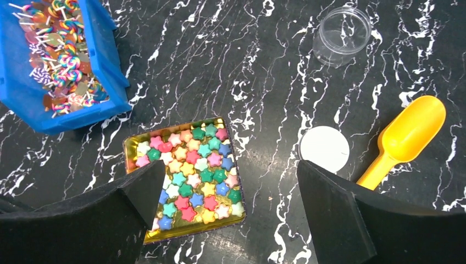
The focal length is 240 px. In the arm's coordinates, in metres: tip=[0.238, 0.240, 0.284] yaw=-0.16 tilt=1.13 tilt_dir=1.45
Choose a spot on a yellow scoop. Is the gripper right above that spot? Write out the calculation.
Yellow scoop: pixel (411, 130)
Going straight down, the gripper lands at: (243, 184)
Gap right in the picture ≈ 0.267 m
Gap up in the picture ≈ 0.078 m
Picture right, in the arm's axes = (cos(yaw), sin(yaw)) = (cos(-0.16), sin(-0.16)) = (0.987, -0.159)
Picture up, in the arm's axes = (-sin(yaw), cos(yaw)) = (0.159, 0.987)
Move = gap right · picture right + gap up · picture up = 0.267 · (0.987, -0.159) + 0.078 · (0.159, 0.987) = (0.276, 0.035) m
Target = tip + move = (0.238, 0.240) + (0.276, 0.035) = (0.514, 0.275) m
Length of the move = √(0.276² + 0.035²) = 0.278 m
Lined up (within 0.02 m)? 0.278 ≥ 0.02, so no
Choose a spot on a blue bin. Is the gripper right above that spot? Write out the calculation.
Blue bin: pixel (21, 92)
Going straight down, the gripper lands at: (243, 184)
Gap right in the picture ≈ -0.346 m
Gap up in the picture ≈ 0.142 m
Picture right, in the arm's axes = (cos(yaw), sin(yaw)) = (cos(-0.16), sin(-0.16)) = (0.987, -0.159)
Picture up, in the arm's axes = (-sin(yaw), cos(yaw)) = (0.159, 0.987)
Move = gap right · picture right + gap up · picture up = -0.346 · (0.987, -0.159) + 0.142 · (0.159, 0.987) = (-0.319, 0.195) m
Target = tip + move = (0.238, 0.240) + (-0.319, 0.195) = (-0.081, 0.435) m
Length of the move = √((-0.319)² + 0.195²) = 0.374 m
Lined up (within 0.02 m)? 0.374 ≥ 0.02, so no
